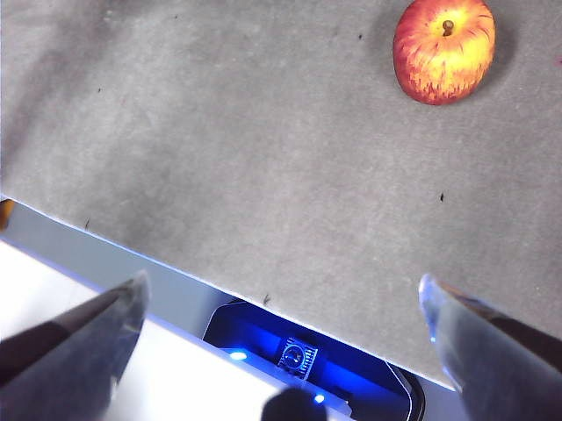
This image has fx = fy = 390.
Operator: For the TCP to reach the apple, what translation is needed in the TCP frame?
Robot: Shift 10.5 cm to the right, 8.4 cm up and 17.6 cm forward.
